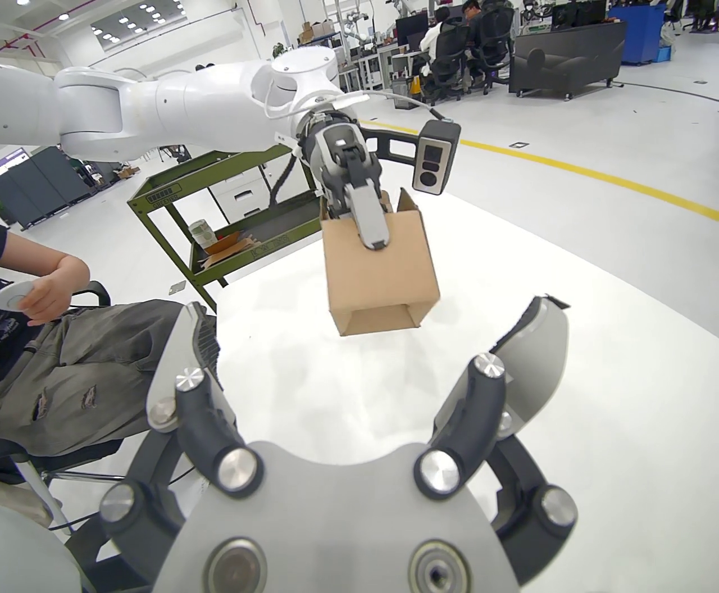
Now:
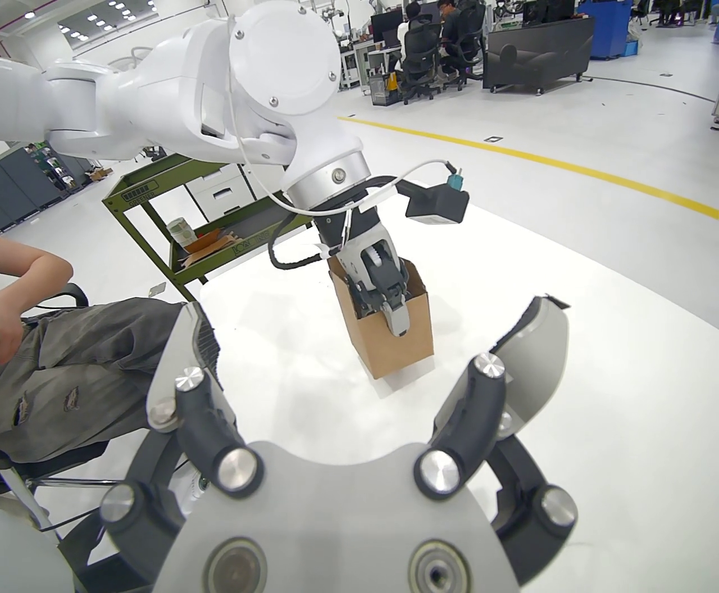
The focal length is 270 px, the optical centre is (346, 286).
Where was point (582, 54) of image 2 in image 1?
[613, 59]
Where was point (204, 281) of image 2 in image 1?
[224, 283]
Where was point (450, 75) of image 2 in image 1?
[476, 78]
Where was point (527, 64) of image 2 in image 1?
[555, 68]
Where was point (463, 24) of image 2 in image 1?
[486, 28]
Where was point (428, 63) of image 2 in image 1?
[456, 65]
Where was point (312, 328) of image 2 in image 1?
[327, 341]
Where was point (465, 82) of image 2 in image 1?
[490, 86]
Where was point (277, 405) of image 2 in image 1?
[289, 420]
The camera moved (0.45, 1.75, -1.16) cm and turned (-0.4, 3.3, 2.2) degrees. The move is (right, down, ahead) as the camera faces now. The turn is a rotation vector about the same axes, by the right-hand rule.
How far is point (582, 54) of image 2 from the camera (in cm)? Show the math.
Match in image 1: (613, 59)
Lens distortion: too large to triangulate
Estimated depth ~ 304.6 cm
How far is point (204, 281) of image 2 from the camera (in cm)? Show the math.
Match in image 1: (224, 283)
Lens distortion: small
Corrected for the turn = (224, 283) rotated by (0.4, -3.3, -2.2) degrees = (205, 286)
Parallax in y = 286 - 281 = 5 px, too small to triangulate
Estimated depth ~ 130.0 cm
